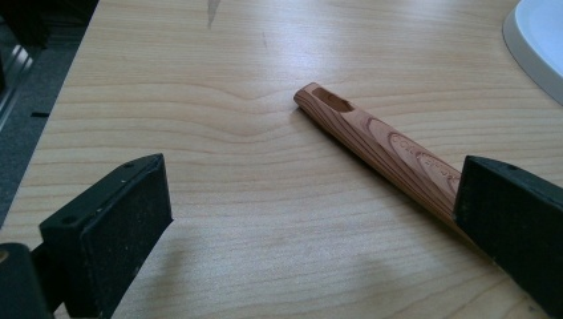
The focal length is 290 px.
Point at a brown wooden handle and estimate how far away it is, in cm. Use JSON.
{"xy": [418, 173], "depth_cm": 12.0}
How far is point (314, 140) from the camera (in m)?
0.144
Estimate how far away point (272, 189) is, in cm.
12.5
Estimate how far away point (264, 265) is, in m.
0.107
